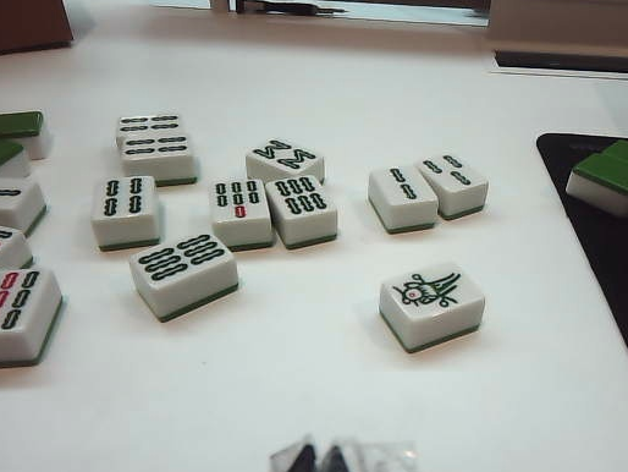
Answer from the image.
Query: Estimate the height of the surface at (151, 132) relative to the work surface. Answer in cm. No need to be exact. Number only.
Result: 2
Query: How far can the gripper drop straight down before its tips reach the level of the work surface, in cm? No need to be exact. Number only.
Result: 12
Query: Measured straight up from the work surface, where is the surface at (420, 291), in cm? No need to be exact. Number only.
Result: 2
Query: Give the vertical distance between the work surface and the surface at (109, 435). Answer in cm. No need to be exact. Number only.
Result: 0
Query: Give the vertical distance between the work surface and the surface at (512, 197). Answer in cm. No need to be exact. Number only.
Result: 0
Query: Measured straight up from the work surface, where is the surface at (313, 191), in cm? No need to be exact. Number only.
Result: 2
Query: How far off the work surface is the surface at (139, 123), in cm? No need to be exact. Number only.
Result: 2
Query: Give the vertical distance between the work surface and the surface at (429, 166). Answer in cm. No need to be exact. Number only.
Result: 2
